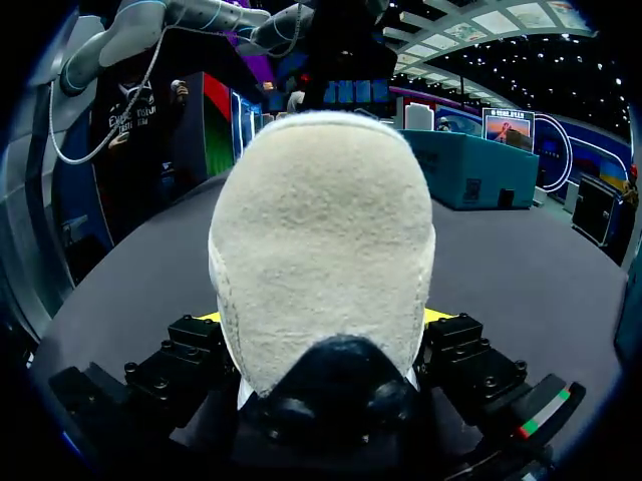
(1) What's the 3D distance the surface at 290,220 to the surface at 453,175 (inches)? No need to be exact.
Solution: It's about 15 inches.
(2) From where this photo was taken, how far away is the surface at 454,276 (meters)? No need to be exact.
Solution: Somewhere near 0.18 meters.
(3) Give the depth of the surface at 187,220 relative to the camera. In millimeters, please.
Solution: It's about 316 millimeters away.
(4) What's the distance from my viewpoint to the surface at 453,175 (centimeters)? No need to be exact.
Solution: Approximately 33 centimeters.
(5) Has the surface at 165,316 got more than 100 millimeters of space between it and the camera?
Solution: yes
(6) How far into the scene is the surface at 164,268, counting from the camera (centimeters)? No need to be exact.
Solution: Depth: 19 centimeters.
